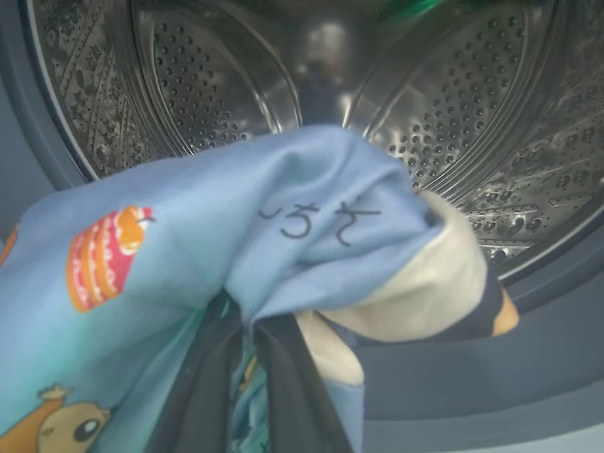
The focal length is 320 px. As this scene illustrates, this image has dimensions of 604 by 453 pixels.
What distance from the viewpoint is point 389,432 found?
0.16 metres

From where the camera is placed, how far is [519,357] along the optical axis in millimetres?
150

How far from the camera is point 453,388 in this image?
15.5 cm

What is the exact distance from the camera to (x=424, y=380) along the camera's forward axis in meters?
0.16

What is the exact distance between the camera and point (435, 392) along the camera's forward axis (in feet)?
0.51

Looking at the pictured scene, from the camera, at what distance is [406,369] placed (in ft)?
0.56

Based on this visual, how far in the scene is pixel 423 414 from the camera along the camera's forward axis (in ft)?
0.51

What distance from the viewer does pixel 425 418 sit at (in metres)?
0.15

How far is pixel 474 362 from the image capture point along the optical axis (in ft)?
0.52
